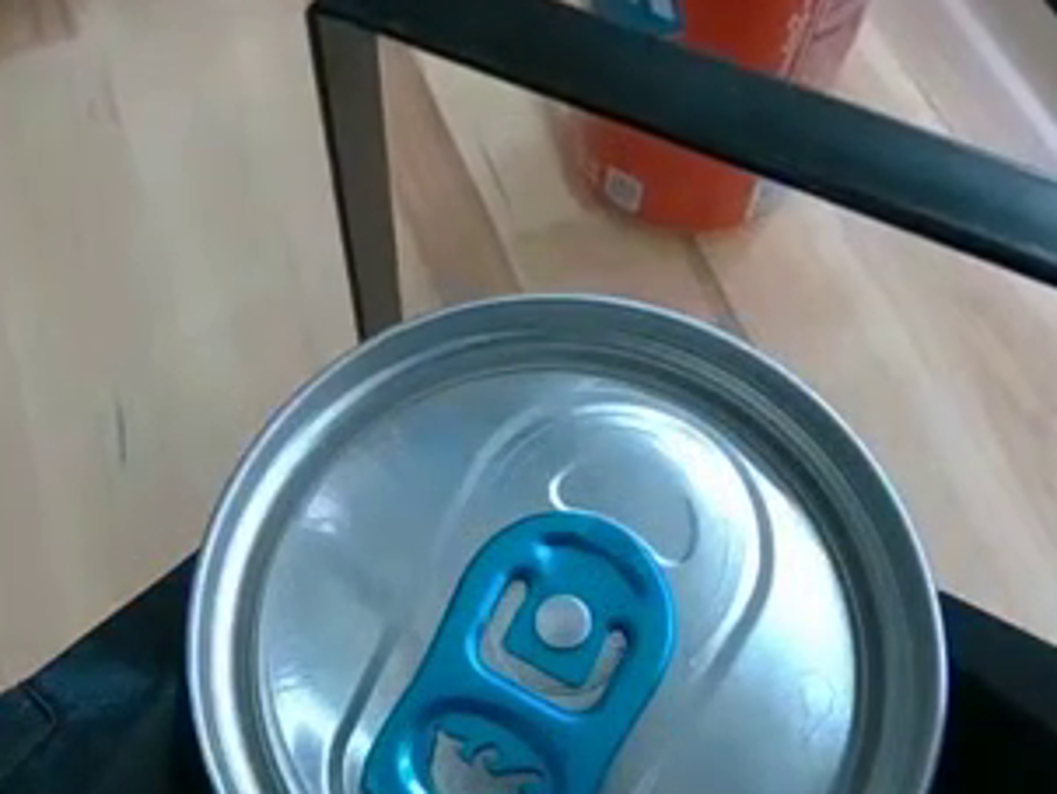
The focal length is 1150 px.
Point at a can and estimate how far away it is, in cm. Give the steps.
Pixel: (568, 634)
Endpoints: (190, 666), (943, 666)
Span in pixels = 943 - 190 = 753 px
Physical span ≈ 5.2 cm
Depth = focal length * physical span / span in pixels = 1150 * 5.2 / 753 = 7.9 cm
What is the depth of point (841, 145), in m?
0.103
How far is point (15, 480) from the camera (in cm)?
28.7
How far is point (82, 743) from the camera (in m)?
0.068
